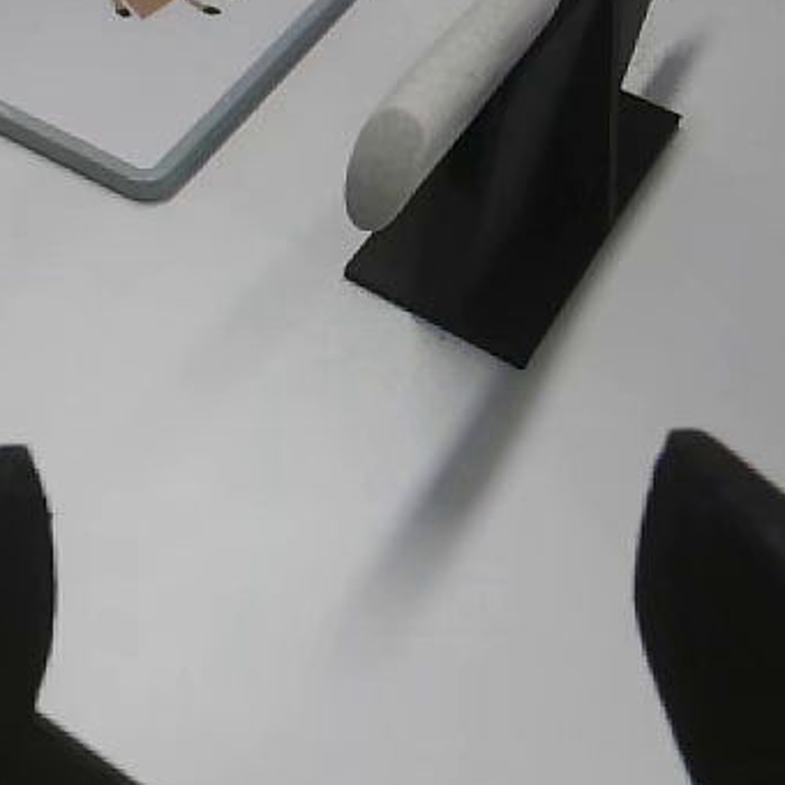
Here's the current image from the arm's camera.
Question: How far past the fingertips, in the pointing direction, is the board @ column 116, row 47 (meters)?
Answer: 0.387 metres.

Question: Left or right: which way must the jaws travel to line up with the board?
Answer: Left.

